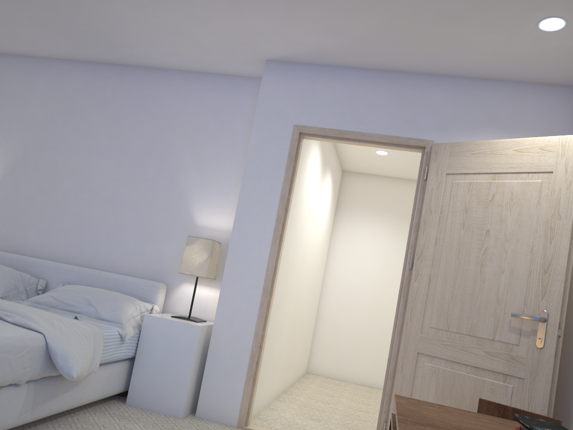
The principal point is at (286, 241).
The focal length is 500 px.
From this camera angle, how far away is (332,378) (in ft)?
19.2

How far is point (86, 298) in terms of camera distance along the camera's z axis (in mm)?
3328

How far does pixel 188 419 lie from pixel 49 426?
875mm

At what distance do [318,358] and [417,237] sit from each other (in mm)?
3166

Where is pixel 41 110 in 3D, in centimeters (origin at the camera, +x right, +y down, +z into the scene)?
(-207, -111, 419)

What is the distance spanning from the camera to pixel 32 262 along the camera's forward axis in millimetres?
3824

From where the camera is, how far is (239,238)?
133 inches

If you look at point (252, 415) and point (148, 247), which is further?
point (148, 247)

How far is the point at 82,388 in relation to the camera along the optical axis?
2824 millimetres

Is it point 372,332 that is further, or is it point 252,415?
point 372,332

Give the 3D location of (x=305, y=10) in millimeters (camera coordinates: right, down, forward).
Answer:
(109, -1306, 2807)

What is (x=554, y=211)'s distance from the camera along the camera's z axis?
8.57 ft

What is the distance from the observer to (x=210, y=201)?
3.78 m

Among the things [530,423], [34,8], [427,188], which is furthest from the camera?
[34,8]

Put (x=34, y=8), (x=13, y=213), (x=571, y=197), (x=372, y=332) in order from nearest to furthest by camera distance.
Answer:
(x=571, y=197)
(x=34, y=8)
(x=13, y=213)
(x=372, y=332)

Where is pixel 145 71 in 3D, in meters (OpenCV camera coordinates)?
(-1.15, -1.38, 4.04)

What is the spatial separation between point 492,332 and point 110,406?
93.1 inches

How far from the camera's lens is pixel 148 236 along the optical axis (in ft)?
12.6

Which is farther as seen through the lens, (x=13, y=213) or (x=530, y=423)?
(x=13, y=213)

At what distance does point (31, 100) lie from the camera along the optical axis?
13.8 feet

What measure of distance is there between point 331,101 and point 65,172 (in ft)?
7.41

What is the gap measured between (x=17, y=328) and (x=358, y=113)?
2.39 m

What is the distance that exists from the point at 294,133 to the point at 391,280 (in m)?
3.00
